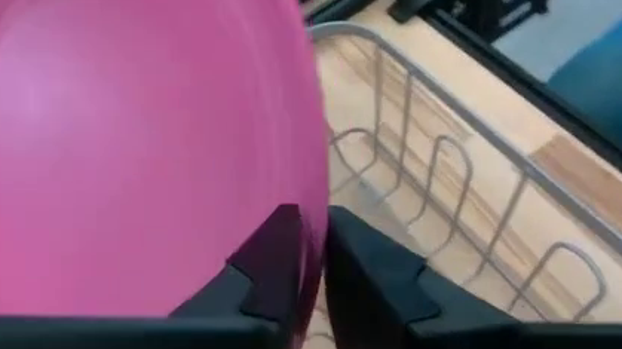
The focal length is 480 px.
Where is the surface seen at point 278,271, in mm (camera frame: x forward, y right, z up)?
(73, -5, -14)

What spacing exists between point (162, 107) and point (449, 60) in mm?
338

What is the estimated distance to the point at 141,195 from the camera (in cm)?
14.9

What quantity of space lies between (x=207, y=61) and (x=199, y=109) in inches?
0.55

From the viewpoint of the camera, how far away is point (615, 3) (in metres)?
1.27

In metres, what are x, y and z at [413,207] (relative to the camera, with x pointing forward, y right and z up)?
(0.373, 0.076, -0.024)

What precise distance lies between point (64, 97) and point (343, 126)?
0.29m

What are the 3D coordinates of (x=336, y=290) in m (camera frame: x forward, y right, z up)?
(0.092, 0.004, -0.021)

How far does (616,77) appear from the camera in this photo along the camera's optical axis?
1.854 feet

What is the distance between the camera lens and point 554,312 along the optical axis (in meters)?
0.32

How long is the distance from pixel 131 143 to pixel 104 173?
0.049 feet

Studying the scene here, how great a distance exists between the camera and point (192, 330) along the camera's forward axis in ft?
0.12

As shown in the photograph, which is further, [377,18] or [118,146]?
[377,18]

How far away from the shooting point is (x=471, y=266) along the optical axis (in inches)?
13.55

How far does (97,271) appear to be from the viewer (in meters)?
0.15

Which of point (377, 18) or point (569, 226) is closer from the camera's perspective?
point (569, 226)

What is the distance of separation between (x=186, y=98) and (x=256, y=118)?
28mm

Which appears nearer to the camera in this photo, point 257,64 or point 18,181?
point 257,64

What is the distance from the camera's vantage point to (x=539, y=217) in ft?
1.15

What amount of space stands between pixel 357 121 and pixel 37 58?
0.29 metres

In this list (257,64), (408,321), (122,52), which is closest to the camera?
(408,321)

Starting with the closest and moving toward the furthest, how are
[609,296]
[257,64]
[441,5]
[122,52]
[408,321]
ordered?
[408,321]
[257,64]
[122,52]
[609,296]
[441,5]

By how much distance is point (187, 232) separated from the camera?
141mm
